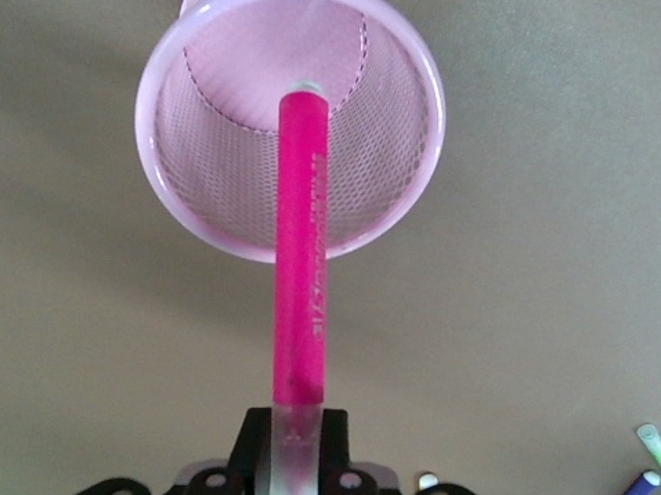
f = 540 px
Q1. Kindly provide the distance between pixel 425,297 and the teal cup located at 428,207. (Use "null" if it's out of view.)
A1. null

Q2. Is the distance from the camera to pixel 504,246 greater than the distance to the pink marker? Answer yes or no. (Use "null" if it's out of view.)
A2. yes

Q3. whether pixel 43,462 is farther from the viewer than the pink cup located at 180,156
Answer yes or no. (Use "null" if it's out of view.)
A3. yes

